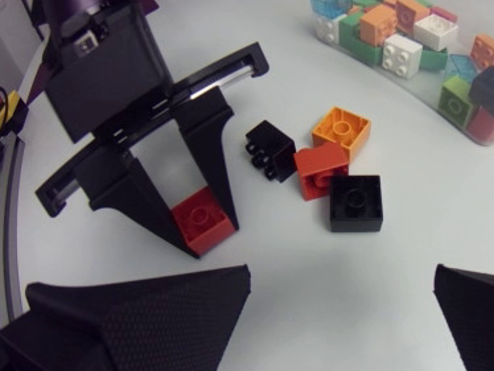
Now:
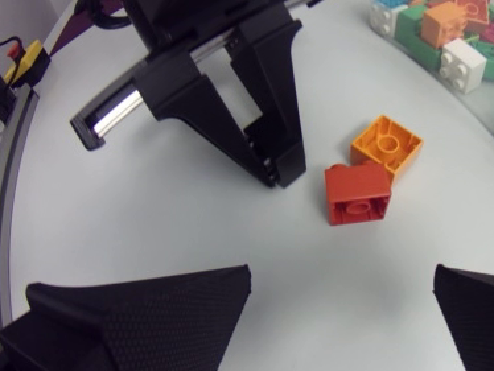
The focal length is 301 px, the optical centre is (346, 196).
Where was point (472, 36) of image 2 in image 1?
[405, 29]
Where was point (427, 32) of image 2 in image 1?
[365, 34]
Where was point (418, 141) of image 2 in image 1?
[366, 122]
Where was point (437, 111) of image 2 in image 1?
[382, 98]
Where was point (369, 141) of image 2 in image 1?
[327, 129]
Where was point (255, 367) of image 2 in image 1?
[261, 327]
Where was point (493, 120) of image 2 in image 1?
[429, 95]
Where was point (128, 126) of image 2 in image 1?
hidden
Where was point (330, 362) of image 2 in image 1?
[323, 310]
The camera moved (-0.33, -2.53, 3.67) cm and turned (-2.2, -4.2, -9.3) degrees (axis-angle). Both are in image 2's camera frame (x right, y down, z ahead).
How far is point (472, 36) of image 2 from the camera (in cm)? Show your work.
Same point in image 1: (405, 29)
Lens distortion: too large to triangulate
Depth ≈ 16.6 cm
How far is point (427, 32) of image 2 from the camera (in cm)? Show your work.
Same point in image 1: (365, 34)
Lens distortion: too large to triangulate
Depth ≈ 20.1 cm
